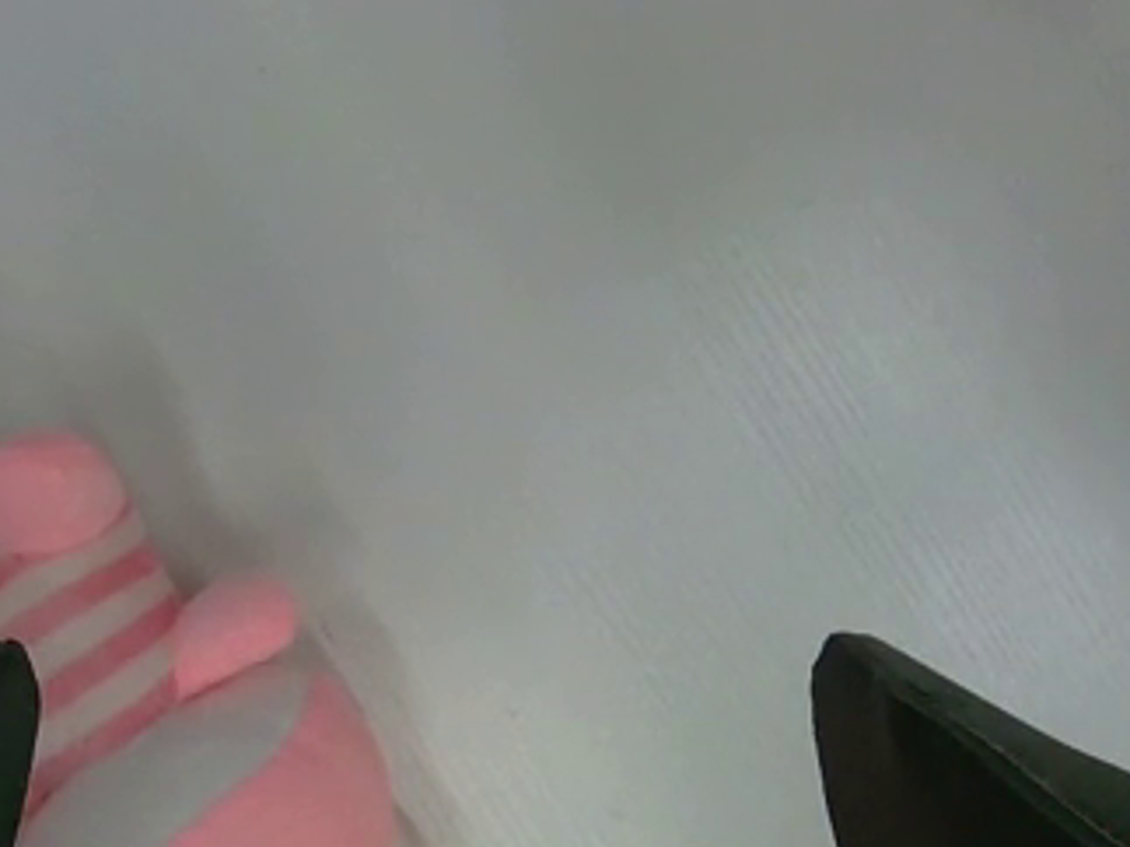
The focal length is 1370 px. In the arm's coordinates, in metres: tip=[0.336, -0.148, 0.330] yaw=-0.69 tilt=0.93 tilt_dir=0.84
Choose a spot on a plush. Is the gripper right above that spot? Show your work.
Plush: pixel (218, 838)
Where the gripper would land: (385, 608)
Offset right in the picture ≈ -0.047 m
Offset up in the picture ≈ -0.061 m
Picture right, in the arm's axes = (cos(yaw), sin(yaw)) = (cos(-0.69), sin(-0.69)) = (0.771, -0.637)
Picture up, in the arm's axes = (-sin(yaw), cos(yaw)) = (0.637, 0.771)
Move = offset right × picture right + offset up × picture up = -0.047 × (0.771, -0.637) + (-0.061) × (0.637, 0.771) = (-0.075, -0.017) m
Target = tip + move = (0.336, -0.148) + (-0.075, -0.017) = (0.261, -0.165) m
Distance to move = √((-0.075)² + (-0.017)²) = 0.077 m
Lined up (within 0.02 m)? 0.077 ≥ 0.02, so no
